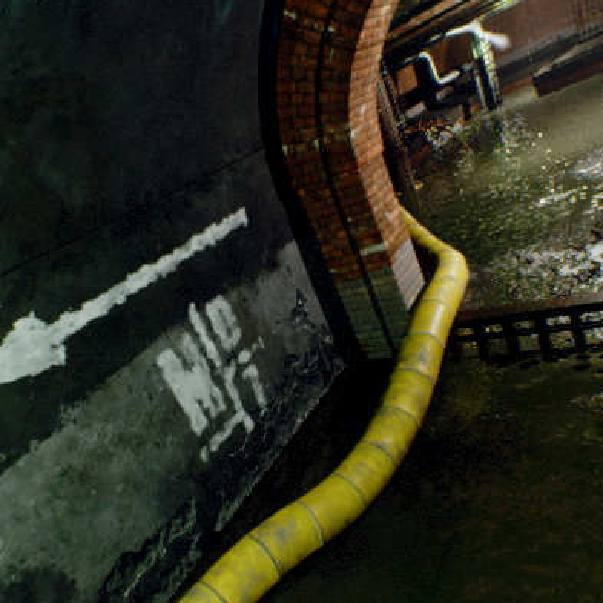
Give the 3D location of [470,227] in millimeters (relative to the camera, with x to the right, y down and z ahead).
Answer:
(8779, -3749, 27960)

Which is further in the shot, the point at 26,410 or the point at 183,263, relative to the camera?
the point at 183,263

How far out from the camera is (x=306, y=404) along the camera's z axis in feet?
16.5

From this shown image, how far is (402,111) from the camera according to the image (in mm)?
34520

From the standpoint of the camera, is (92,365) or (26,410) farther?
(92,365)

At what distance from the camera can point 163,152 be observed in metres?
3.72

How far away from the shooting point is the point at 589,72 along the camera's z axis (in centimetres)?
3169

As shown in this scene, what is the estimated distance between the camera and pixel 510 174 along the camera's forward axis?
35218mm

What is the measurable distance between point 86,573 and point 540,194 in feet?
99.7

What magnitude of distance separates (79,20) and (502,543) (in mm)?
4409

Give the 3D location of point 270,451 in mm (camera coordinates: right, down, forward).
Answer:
(-302, 1415, 4464)

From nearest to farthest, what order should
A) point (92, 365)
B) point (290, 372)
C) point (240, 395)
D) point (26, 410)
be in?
point (26, 410)
point (92, 365)
point (240, 395)
point (290, 372)

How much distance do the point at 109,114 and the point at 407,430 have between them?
345 centimetres

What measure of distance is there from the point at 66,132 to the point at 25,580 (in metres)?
2.67

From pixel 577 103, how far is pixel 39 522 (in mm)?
36997

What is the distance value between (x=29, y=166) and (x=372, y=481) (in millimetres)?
3385

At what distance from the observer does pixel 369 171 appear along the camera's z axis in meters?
5.35

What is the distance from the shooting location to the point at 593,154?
31.4 metres

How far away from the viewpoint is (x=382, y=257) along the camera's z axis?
544cm

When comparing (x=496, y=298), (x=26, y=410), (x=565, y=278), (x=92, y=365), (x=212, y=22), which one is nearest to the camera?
(x=26, y=410)

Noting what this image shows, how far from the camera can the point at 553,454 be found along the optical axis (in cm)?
434

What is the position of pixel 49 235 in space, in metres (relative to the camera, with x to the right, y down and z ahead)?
(-1.57, -0.40, 2.93)

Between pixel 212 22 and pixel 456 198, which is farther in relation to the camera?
pixel 456 198
